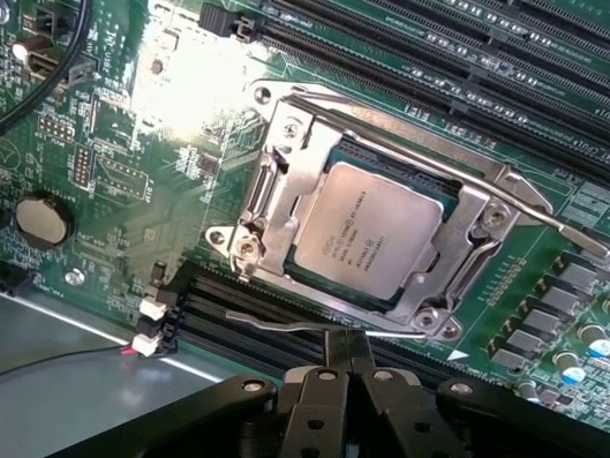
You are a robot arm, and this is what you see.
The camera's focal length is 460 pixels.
estimated width of the cpu at (367, 237)	3.9 cm
